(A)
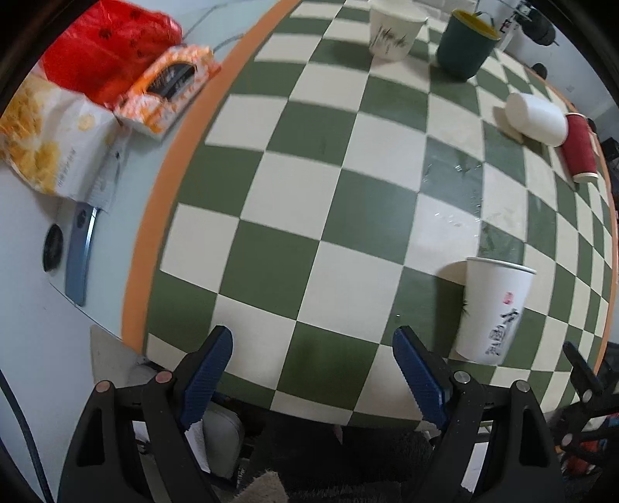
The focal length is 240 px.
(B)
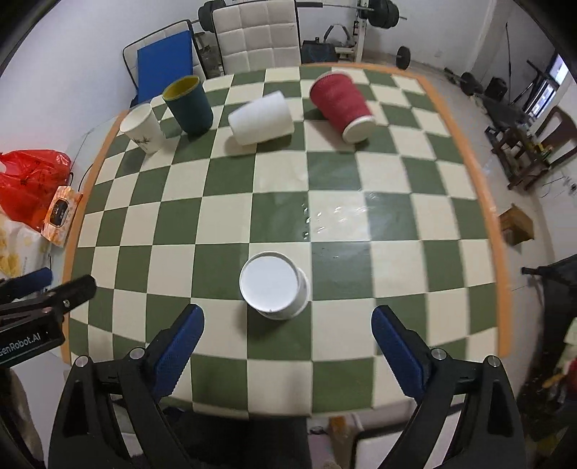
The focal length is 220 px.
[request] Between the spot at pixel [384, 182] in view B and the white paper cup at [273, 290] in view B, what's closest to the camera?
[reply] white paper cup at [273, 290] in view B
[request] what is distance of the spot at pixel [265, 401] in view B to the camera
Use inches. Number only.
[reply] 9.1
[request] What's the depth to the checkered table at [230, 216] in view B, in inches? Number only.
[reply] 12.1
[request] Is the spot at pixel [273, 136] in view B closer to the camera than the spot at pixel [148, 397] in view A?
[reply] No
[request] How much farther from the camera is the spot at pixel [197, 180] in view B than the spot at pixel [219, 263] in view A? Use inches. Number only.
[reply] 4.5
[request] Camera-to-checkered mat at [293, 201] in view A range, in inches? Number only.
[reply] 8.6
